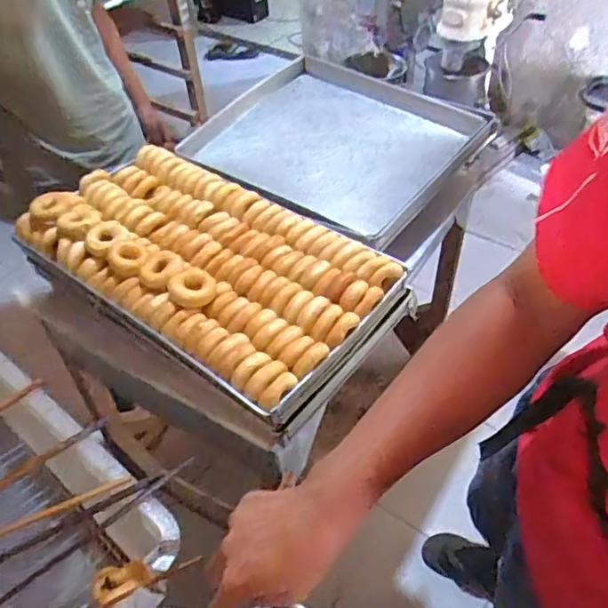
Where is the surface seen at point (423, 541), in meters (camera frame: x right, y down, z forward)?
(0.293, 0.583, 1.434)

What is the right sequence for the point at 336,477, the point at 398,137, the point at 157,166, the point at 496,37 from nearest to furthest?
the point at 336,477
the point at 157,166
the point at 398,137
the point at 496,37

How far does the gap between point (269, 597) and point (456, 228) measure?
39.30 inches

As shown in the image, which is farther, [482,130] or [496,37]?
[496,37]

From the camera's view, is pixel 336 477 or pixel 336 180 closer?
pixel 336 477

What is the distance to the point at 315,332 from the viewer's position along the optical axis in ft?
2.92

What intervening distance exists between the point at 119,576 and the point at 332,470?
1.302 ft

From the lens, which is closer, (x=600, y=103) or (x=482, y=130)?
(x=482, y=130)

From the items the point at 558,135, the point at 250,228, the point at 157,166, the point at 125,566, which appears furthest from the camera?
the point at 558,135

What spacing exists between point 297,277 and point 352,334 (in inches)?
5.71

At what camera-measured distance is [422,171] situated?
122.3 cm

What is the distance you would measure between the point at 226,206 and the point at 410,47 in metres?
1.89

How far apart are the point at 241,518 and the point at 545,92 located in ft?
8.44

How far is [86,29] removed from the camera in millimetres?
1230

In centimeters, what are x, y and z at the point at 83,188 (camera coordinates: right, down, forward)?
(-42.9, -22.3, 113.5)

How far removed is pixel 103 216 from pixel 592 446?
91.1 centimetres

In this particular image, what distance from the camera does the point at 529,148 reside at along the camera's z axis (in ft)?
8.56

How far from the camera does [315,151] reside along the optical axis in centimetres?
131.9

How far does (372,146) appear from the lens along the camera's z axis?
52.15 inches

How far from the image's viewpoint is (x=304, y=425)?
89.7 cm

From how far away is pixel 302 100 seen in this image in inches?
56.10

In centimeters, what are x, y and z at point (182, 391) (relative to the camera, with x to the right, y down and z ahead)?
(-19.8, 14.3, 95.6)

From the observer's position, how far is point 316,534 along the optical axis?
18.55 inches
